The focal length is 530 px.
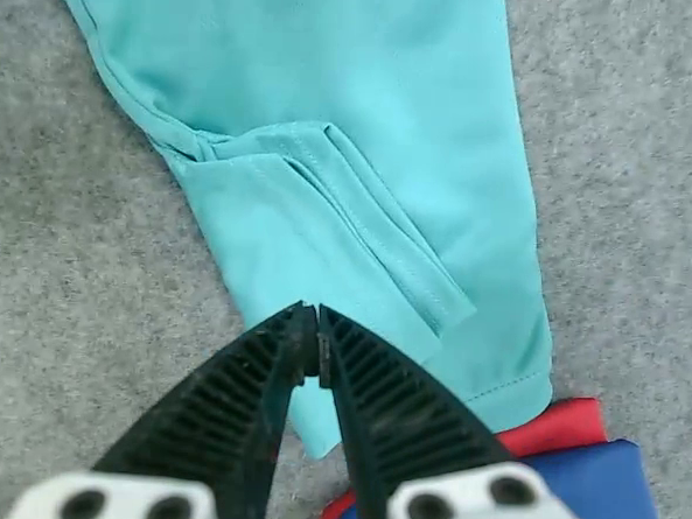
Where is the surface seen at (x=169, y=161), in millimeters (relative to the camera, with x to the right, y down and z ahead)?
(-66, -37, 200)

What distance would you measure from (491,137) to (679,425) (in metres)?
0.194

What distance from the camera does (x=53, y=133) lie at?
194 mm

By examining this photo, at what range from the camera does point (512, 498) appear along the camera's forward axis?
0.078 meters

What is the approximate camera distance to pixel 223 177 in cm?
20.3

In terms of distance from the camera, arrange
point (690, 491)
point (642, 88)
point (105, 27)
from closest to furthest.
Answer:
point (105, 27), point (642, 88), point (690, 491)

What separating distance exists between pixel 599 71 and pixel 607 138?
2.7 centimetres

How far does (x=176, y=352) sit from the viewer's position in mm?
235

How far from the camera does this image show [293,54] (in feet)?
0.628

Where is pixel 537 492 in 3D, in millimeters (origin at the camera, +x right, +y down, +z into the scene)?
(27, 33, 76)

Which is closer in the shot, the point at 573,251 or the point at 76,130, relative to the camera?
the point at 76,130

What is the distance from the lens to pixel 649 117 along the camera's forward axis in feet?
0.697

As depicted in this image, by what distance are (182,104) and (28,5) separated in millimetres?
58

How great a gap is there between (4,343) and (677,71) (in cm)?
29.6

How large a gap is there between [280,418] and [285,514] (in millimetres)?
196

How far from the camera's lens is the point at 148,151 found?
20.0cm

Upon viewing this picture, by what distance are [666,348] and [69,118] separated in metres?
0.282

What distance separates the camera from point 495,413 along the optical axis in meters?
0.240

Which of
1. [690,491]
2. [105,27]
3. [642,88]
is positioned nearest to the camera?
[105,27]

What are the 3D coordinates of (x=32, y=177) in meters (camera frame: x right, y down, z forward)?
(-0.118, -0.031, 0.200)

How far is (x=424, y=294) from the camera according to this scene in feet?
0.744

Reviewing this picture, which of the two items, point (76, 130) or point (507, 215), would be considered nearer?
point (76, 130)

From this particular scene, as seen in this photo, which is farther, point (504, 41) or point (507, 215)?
point (507, 215)
